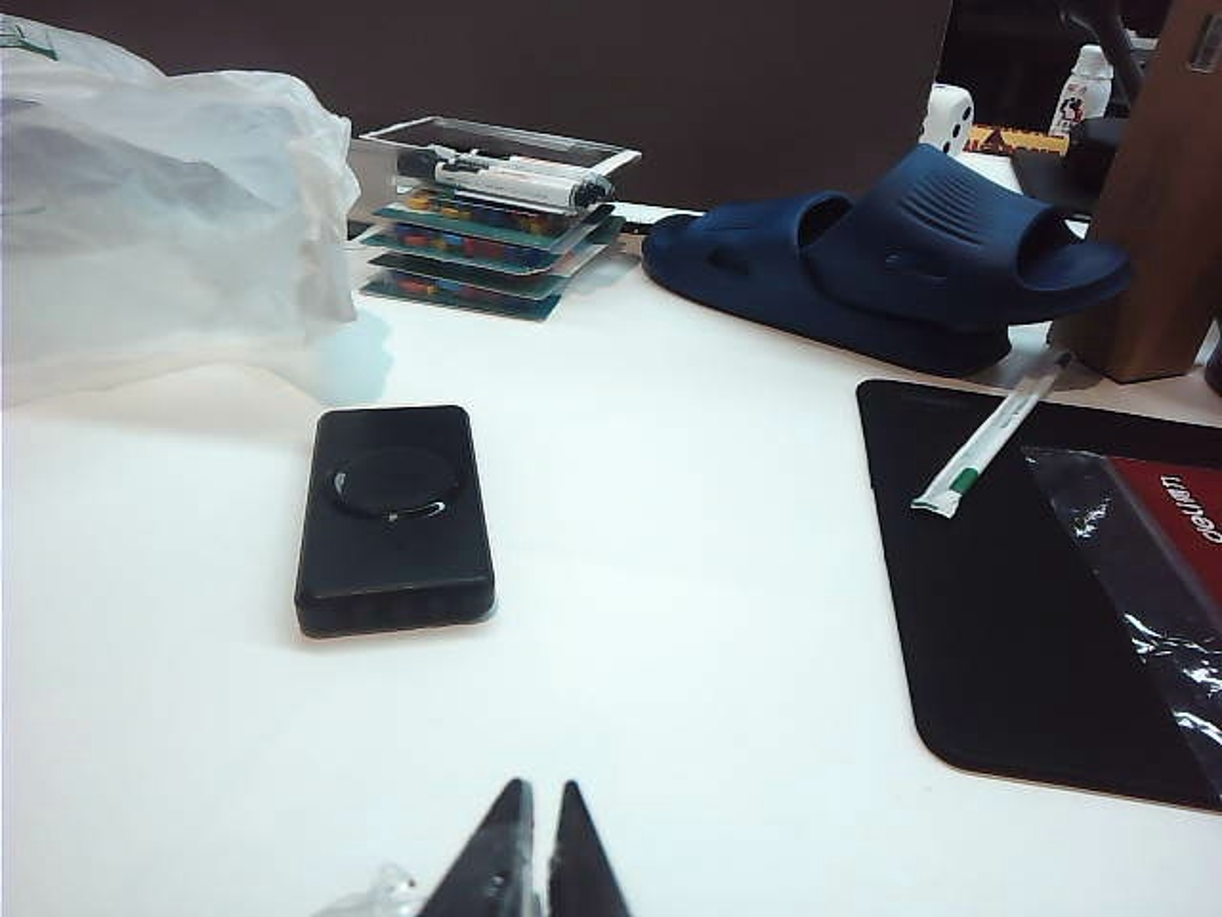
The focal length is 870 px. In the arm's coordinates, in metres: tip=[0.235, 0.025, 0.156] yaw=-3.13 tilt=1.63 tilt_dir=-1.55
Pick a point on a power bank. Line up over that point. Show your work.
Power bank: pixel (396, 518)
Where the gripper would land: below the picture
Gap right in the picture: about -0.076 m
Gap up in the picture: about 0.221 m
Picture right, in the arm's axes = (cos(yaw), sin(yaw)) = (cos(-3.13), sin(-3.13)) = (-1.000, -0.012)
Picture up, in the arm's axes = (-sin(yaw), cos(yaw)) = (0.012, -1.000)
Move = gap right * picture right + gap up * picture up = -0.076 * (-1.000, -0.012) + 0.221 * (0.012, -1.000) = (0.079, -0.220) m
New position = tip + move = (0.235, 0.025) + (0.079, -0.220) = (0.314, -0.195) m
Length of the move = sqrt(0.079^2 + (-0.220)^2) = 0.234 m
Lined up to begin with (within 0.02 m)? 0.234 >= 0.02, so no
